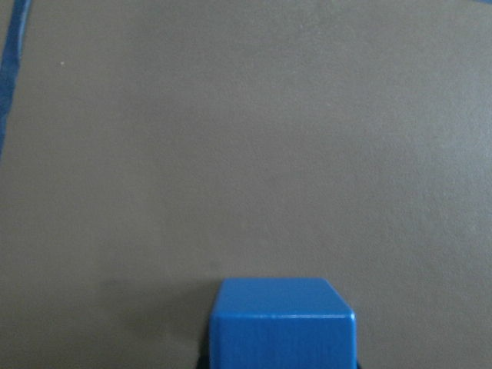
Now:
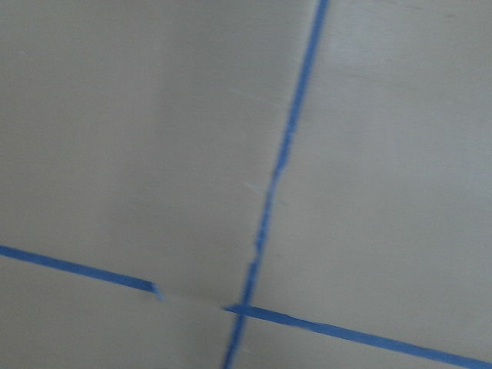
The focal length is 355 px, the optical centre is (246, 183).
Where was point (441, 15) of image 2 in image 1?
out of view
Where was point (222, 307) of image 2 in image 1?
out of view
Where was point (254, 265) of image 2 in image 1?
out of view
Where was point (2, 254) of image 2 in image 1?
out of view
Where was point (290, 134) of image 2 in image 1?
out of view
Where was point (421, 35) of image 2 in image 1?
out of view
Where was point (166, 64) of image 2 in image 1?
out of view
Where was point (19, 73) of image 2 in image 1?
out of view
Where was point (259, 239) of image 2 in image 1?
out of view
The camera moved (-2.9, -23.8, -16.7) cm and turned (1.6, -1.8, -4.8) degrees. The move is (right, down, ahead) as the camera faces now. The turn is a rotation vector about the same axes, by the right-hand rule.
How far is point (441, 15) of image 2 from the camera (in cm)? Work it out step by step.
Match in image 1: out of view, so can't triangulate
Estimated depth ≈ 35.3 cm
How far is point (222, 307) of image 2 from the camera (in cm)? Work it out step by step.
Match in image 1: out of view, so can't triangulate
Estimated depth ≈ 34.5 cm
